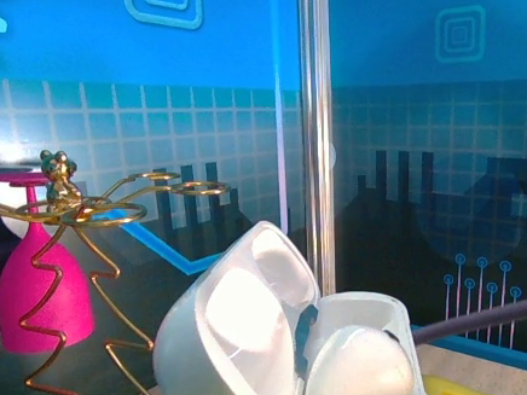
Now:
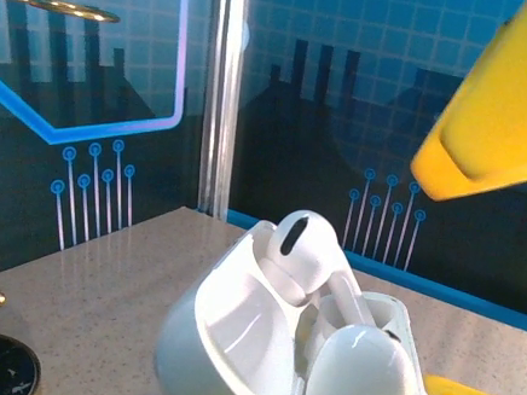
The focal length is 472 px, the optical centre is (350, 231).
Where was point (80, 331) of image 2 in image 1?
out of view
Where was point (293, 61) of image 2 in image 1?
[375, 169]
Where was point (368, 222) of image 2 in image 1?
[466, 304]
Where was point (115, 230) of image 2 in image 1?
hidden
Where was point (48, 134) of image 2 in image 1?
[186, 267]
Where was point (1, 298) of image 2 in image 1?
out of view
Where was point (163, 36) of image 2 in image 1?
[266, 171]
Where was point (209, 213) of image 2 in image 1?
hidden
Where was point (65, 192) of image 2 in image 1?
hidden
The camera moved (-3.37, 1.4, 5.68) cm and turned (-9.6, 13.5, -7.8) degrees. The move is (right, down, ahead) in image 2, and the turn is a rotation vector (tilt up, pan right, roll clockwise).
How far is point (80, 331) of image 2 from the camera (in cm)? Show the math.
Same point in image 1: out of view, so can't triangulate
Estimated depth ≈ 46.7 cm
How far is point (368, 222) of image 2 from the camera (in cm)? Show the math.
Same point in image 1: (466, 304)
Lens distortion: small
Corrected for the turn = (466, 304) rotated by (9.6, -13.5, 7.8) degrees = (347, 230)
Shift in x = 347 - 368 = -21 px
Pixels from centre = 347 - 350 = -3 px
Depth = (focal length × move right - pixels from centre × move ahead) / shift = (472 × (-3.37) - (-3) × 5.68) / (-21) = (-1590.64 - (-17.04)) / (-21) = -1573.6 / (-21) = 74.9 cm
